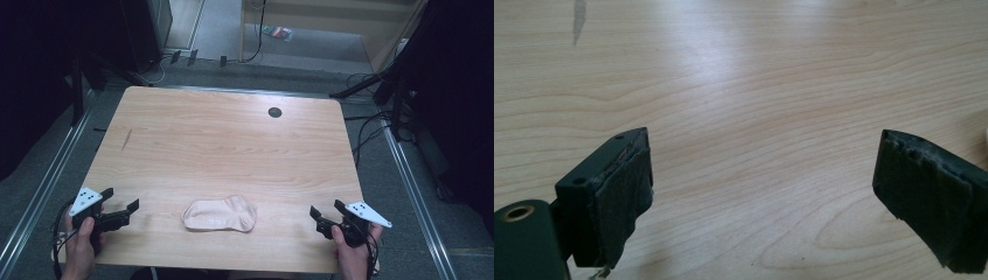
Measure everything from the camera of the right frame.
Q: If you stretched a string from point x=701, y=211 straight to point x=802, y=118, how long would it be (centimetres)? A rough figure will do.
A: Approx. 9 centimetres.
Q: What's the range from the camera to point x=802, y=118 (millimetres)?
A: Approx. 174 millimetres.
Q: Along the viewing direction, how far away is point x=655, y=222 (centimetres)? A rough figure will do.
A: Approx. 12 centimetres.
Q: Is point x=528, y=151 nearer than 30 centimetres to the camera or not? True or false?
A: True.
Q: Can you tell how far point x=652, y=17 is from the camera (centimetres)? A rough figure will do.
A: Approx. 23 centimetres.
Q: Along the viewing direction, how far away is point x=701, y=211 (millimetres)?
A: Approx. 126 millimetres.
